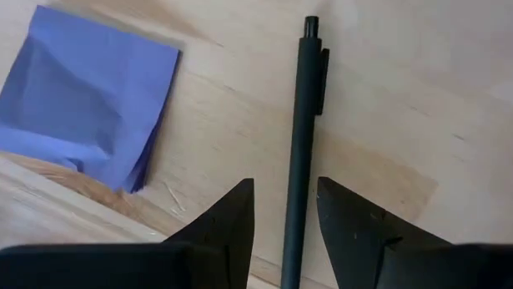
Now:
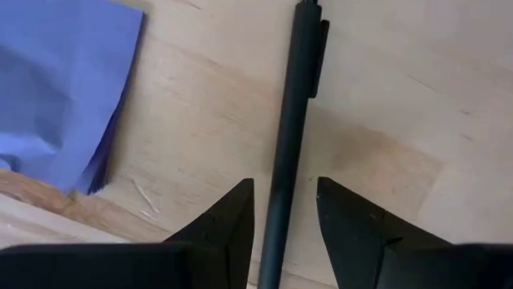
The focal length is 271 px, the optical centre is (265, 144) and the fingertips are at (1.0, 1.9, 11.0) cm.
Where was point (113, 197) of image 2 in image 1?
[149, 196]
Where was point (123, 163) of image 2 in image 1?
[159, 169]
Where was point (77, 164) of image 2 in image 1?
[124, 168]
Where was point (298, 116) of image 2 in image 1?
[306, 128]
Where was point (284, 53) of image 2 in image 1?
[293, 80]
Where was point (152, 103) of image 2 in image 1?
[183, 122]
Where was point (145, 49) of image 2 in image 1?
[179, 79]
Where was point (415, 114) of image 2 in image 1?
[411, 137]
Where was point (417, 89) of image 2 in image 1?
[413, 116]
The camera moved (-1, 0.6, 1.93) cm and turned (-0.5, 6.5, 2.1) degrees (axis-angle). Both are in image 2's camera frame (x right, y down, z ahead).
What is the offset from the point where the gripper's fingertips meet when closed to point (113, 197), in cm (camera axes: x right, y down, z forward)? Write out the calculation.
In image 1: (149, 196)
Lens distortion: small
With the camera's turn undone = (149, 196) rotated by (0.5, -6.5, -2.1) degrees = (113, 201)
Shift in y = 201 - 197 = 4 px, too small to triangulate
Depth ≈ 11.7 cm
Right of the camera = (x - centre x) · depth / focal length = (113 - 265) · 11.7 / 271 = -6.6 cm
Down from the camera = (y - centre y) · depth / focal length = (197 - 144) · 11.7 / 271 = 2.3 cm
Offset = (right, down, depth) - fingertips = (-6.6, 2.3, 11.7) - (1.0, 1.9, 11.0) = (-7.6, 0.4, 0.7) cm
Between the fingers? no
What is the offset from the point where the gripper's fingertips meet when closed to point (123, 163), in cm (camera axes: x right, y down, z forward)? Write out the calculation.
In image 1: (159, 169)
Lens distortion: small
With the camera's turn undone = (159, 169) rotated by (0.5, -6.5, -2.1) degrees = (123, 173)
Shift in y = 173 - 163 = 10 px
Pixels from centre = 173 - 144 = 29 px
Depth = (focal length · move down - pixels from centre · move ahead) / shift = (271 · 0.6 - 29 · 1.93) / 10 = (162.6 - 55.97) / 10 = 106.63 / 10 = 10.7 cm
Right of the camera = (x - centre x) · depth / focal length = (123 - 265) · 10.7 / 271 = -5.6 cm
Down from the camera = (y - centre y) · depth / focal length = (163 - 144) · 10.7 / 271 = 0.8 cm
Offset = (right, down, depth) - fingertips = (-5.6, 0.8, 10.7) - (1.0, 1.9, 11.0) = (-6.6, -1.1, -0.3) cm
Between the fingers? no
